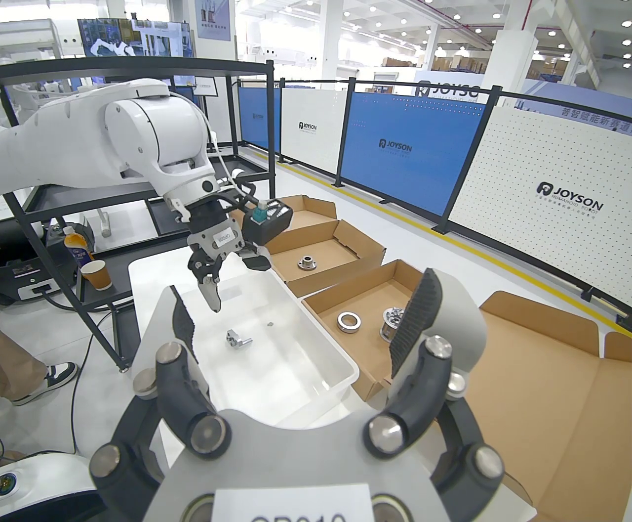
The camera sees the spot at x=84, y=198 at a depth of 0.66 m.
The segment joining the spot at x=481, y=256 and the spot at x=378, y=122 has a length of 1.41 m.
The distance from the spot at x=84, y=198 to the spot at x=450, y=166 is 2.10 m.
